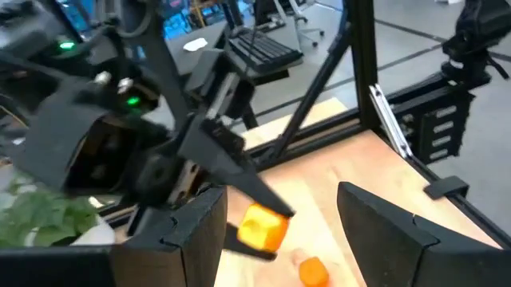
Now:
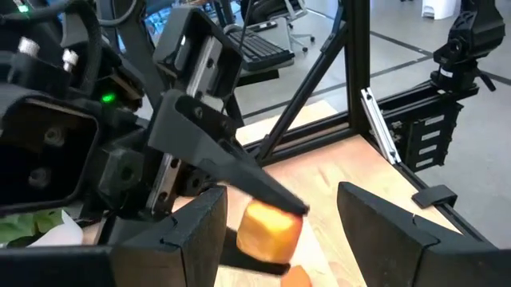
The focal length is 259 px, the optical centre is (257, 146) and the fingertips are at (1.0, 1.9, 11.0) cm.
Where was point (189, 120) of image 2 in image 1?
[210, 138]
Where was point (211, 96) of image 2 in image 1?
[228, 117]
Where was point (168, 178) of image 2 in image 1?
[188, 181]
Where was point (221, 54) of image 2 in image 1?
[238, 85]
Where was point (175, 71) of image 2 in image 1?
[200, 96]
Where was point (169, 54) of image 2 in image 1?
[197, 86]
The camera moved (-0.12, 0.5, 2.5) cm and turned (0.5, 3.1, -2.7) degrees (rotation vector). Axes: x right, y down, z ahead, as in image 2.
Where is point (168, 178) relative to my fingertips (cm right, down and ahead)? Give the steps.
Match in image 1: (188, 181)
Lens distortion: small
Corrected for the turn = (188, 181) rotated by (-0.5, -3.1, 2.7) degrees = (171, 180)
Parallax in x = 171 - 168 = 3 px, too small to triangulate
Depth ≈ 14.5 cm
Right of the camera = (x - centre x) · depth / focal length = (168 - 257) · 14.5 / 259 = -5.0 cm
Down from the camera = (y - centre y) · depth / focal length = (178 - 146) · 14.5 / 259 = 1.8 cm
Offset = (right, down, depth) - fingertips = (-5.0, 1.8, 14.5) - (1.0, 1.9, 11.0) = (-6.0, -0.1, 3.5) cm
Between the fingers? no
